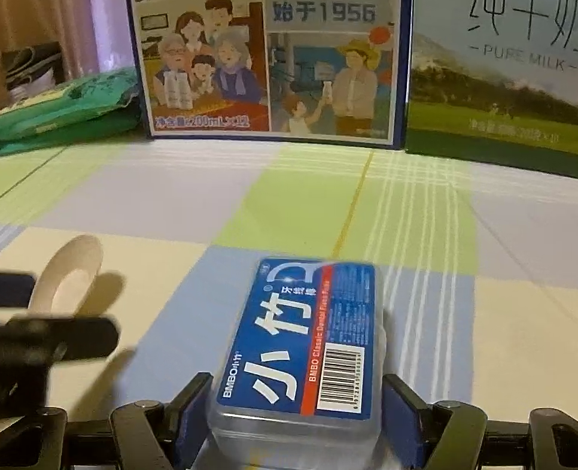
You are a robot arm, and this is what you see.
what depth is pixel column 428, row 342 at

18.4 centimetres

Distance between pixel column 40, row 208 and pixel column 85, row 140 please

12.1 centimetres

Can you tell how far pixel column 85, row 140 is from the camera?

39.9 centimetres

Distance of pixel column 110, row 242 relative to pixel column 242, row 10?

19.6 centimetres

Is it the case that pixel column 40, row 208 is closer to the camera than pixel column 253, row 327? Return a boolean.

False

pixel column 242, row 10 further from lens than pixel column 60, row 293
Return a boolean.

True

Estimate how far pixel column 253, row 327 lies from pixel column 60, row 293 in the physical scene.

13.1 centimetres

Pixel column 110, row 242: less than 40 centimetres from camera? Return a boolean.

True

